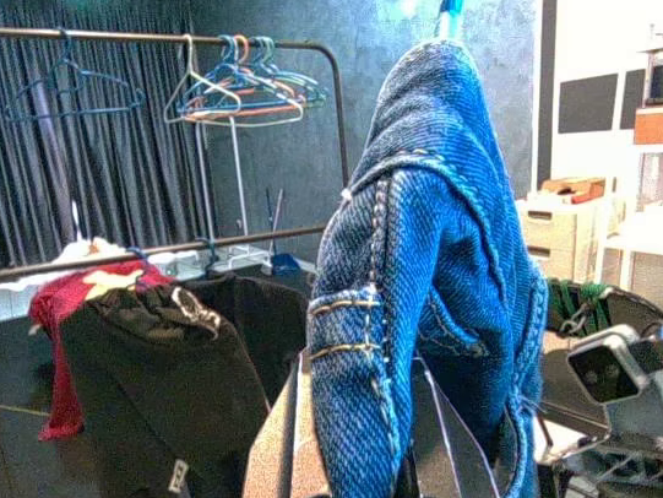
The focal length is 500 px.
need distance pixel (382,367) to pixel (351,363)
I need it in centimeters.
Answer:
0.4
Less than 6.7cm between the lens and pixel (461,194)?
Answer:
no
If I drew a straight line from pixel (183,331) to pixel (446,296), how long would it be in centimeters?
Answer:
78.6
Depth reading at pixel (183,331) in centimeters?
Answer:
82.0
